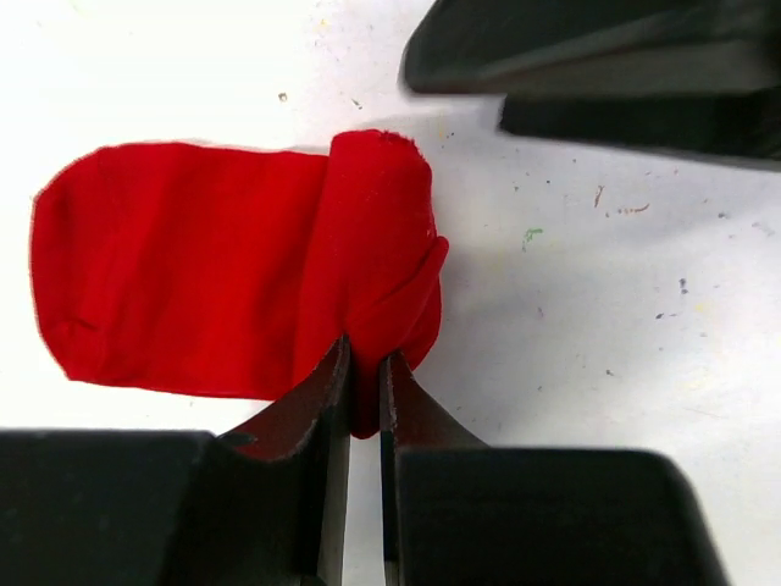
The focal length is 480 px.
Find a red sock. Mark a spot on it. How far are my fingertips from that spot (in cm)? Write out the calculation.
Where the fingertips would meet: pixel (369, 353), depth ≈ 14.9 cm
Red sock: pixel (204, 271), depth ≈ 15.6 cm
Ahead = object depth - fingertip depth = 15.6 - 14.9 = 0.7 cm
Right of the fingertips ≈ -5.5 cm
Down from the fingertips ≈ -2.6 cm
Total distance = sqrt(ahead^2 + right^2 + down^2) = sqrt(0.7^2 + (-5.5)^2 + (-2.6)^2) = 6.1 cm
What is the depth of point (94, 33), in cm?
15.6
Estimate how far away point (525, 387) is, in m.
0.185
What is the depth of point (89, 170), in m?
0.151
